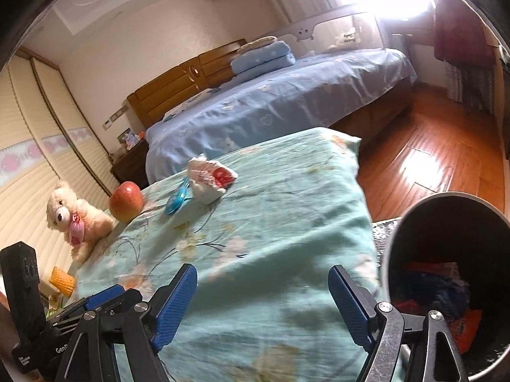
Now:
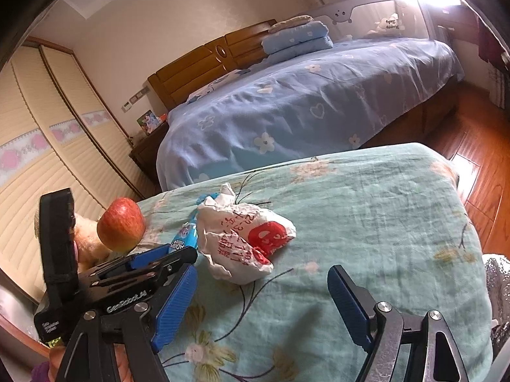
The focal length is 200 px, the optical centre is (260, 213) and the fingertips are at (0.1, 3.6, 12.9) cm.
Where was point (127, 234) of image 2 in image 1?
[132, 205]
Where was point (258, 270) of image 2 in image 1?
[216, 191]
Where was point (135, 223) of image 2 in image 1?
[138, 198]
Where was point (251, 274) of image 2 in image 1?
[213, 194]
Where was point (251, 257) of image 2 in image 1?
[213, 182]
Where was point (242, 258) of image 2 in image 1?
[209, 183]
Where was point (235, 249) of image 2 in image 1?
[206, 178]
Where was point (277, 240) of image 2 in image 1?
[227, 178]
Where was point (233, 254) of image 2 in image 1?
[204, 180]
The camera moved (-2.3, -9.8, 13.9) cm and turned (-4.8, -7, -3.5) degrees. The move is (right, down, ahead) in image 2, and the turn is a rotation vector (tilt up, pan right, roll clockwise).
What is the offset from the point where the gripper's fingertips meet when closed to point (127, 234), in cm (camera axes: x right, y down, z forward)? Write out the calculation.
Match in image 1: (132, 205)
Lens distortion: too large to triangulate
Depth by eye: about 25.8 cm
Right of the camera: about -20.6 cm
Down from the camera: about 3.3 cm
From the fingertips = (right, down, depth) - fingertips = (-20.6, 3.3, 25.8) - (0.1, 3.6, 12.9) = (-20.7, -0.3, 12.9) cm
Would the fingertips close on that exact spot? no
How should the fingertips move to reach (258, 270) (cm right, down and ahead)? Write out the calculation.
Match in image 1: (216, 191)
Lens distortion: small
Corrected for the turn = (216, 191) rotated by (4.8, 7, 3.5) degrees = (243, 173)
Disparity in y = 173 - 270 = -97 px
Pixels from centre = 173 - 213 = -40 px
Depth = (focal length * move down - pixels from centre * move ahead) / disparity = (200 * (-9.8) - (-40) * 13.9) / (-97) = (-1960 - (-556)) / (-97) = -1404 / (-97) = 14.5 cm
Right of the camera: about -0.2 cm
Down from the camera: about 4.3 cm
From the fingertips = (right, down, depth) - fingertips = (-0.2, 4.3, 14.5) - (0.1, 3.6, 12.9) = (-0.3, 0.7, 1.6) cm
Would the fingertips close on that exact spot? maybe
